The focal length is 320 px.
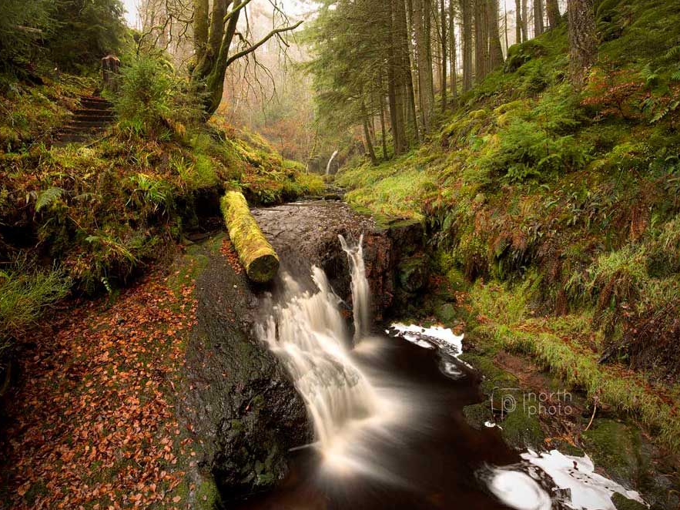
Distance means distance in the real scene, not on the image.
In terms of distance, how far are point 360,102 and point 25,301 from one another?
15214 millimetres

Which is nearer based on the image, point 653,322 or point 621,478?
point 621,478

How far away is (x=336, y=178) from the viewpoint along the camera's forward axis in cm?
2319

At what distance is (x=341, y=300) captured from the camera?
6915 millimetres

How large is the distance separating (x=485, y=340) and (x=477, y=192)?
3592mm

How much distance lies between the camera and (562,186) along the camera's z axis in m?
6.63

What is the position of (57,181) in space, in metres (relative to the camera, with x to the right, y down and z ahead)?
(-4.39, -1.14, 4.80)

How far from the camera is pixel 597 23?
32.9 feet

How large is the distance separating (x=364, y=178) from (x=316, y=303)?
11005mm

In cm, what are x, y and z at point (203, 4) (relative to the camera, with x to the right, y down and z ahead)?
(-400, -733, 926)

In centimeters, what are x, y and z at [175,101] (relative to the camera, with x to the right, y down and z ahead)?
(-405, -379, 776)

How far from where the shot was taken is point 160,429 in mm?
3441

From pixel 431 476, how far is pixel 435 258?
5.46 metres

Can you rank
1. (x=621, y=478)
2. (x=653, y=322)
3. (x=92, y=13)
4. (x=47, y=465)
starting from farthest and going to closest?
(x=92, y=13)
(x=653, y=322)
(x=621, y=478)
(x=47, y=465)

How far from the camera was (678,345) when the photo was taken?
168 inches

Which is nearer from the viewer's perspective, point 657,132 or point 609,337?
point 609,337

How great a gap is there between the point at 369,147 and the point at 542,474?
643 inches

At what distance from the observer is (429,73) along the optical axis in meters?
14.7

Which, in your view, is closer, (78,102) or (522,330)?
(522,330)

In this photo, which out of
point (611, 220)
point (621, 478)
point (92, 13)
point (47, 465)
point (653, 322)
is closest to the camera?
point (47, 465)

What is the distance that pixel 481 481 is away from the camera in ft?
13.0

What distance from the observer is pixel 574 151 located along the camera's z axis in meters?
6.65

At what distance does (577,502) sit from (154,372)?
16.5ft
